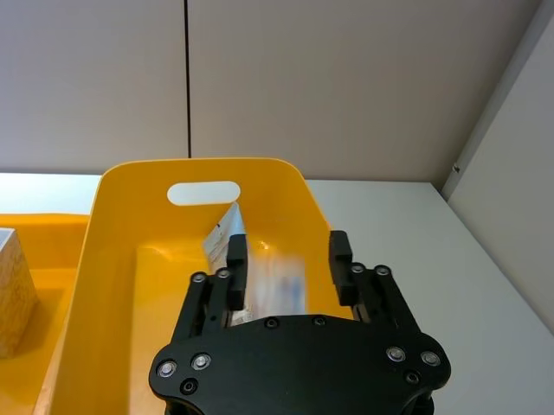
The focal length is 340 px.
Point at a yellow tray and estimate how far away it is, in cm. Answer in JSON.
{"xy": [50, 238], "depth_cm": 32.6}
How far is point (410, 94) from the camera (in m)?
0.44
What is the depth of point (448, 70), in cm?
42.3
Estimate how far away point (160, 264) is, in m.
0.37
